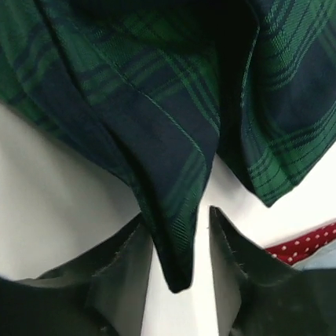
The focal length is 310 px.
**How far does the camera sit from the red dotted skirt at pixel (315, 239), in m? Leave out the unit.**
0.269

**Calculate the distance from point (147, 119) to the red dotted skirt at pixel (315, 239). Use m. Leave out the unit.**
0.221

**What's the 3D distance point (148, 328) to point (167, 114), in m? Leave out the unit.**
0.079

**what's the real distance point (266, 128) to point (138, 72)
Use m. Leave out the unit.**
0.070

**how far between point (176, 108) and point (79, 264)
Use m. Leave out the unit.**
0.075

